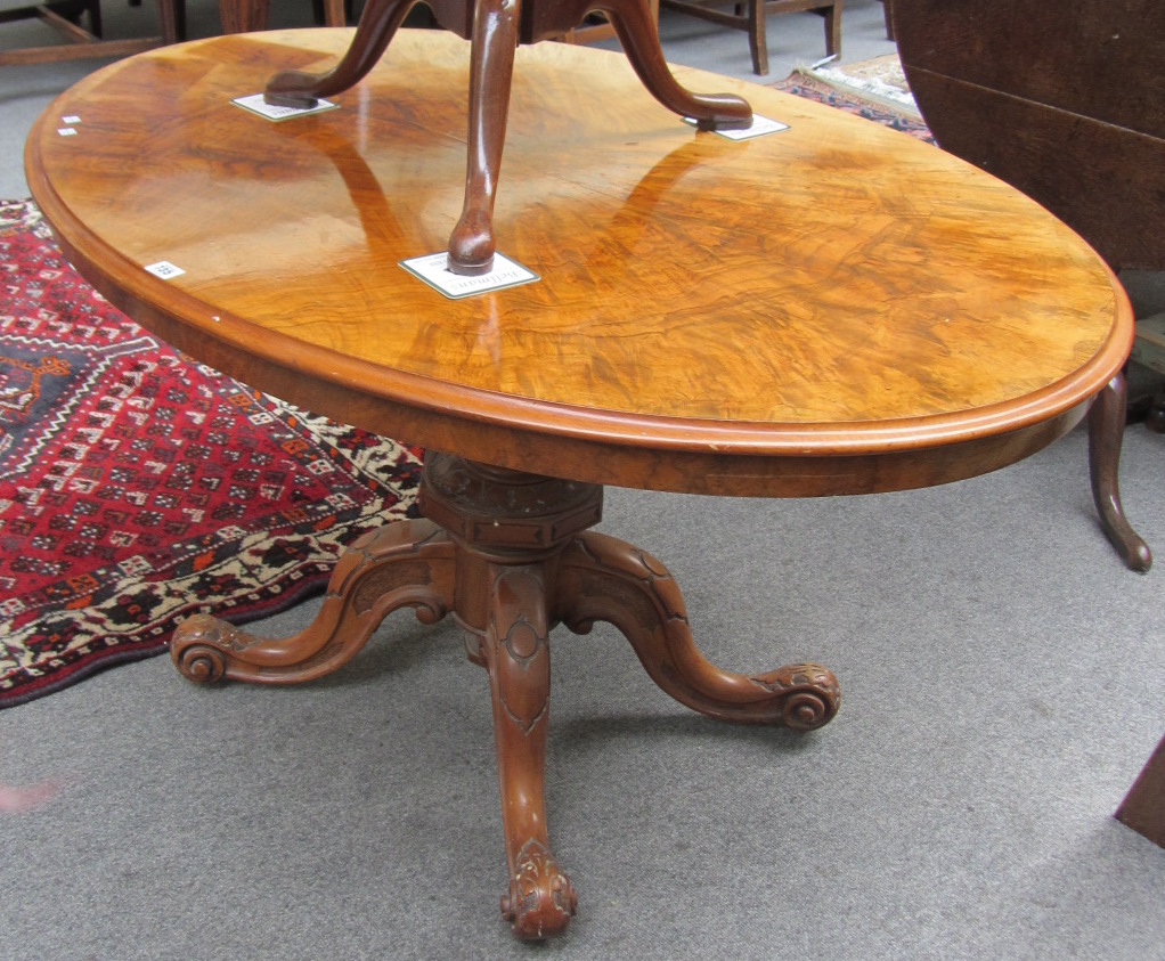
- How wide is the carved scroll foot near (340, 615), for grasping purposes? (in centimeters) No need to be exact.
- Somewhere near 10 cm.
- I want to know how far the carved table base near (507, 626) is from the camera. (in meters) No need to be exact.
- It's 2.06 m away.
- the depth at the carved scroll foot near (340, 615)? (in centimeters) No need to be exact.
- I'd estimate 221 cm.
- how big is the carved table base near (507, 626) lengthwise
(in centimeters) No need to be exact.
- Best guess, 82 cm.
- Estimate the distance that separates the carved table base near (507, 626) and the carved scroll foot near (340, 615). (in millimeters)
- I'd say 266 mm.
